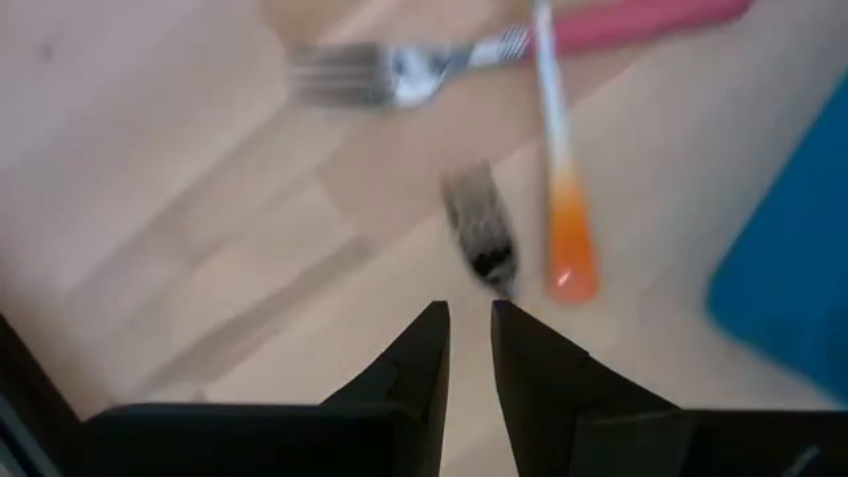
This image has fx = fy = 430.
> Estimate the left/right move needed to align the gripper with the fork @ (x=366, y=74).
38 millimeters left
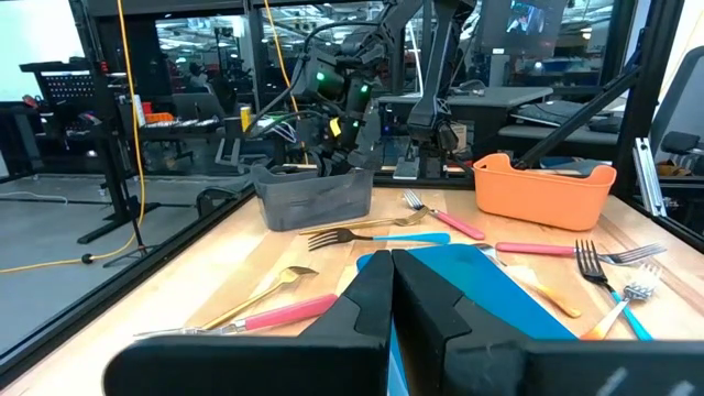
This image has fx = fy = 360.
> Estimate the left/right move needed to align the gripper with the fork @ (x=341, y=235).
32 millimeters left
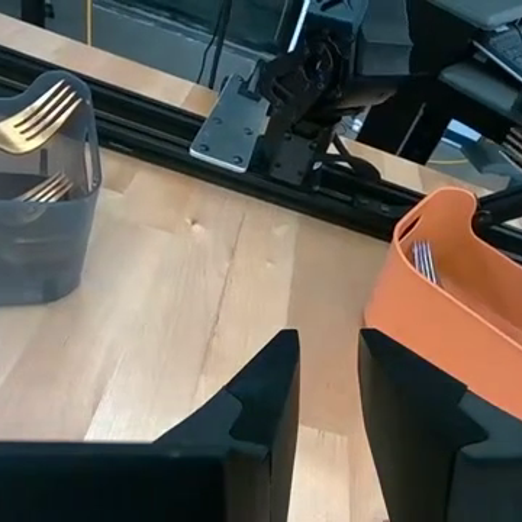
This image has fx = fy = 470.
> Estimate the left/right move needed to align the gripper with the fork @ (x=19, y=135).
177 millimeters left
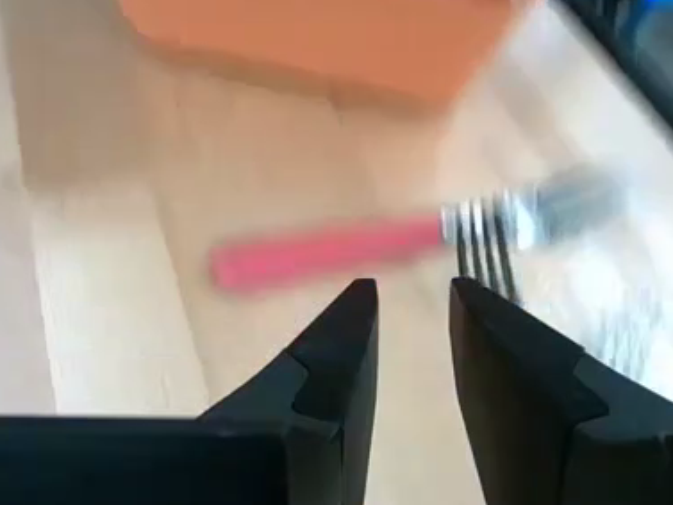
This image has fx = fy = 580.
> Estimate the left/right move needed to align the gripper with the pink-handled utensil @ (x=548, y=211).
83 millimeters right
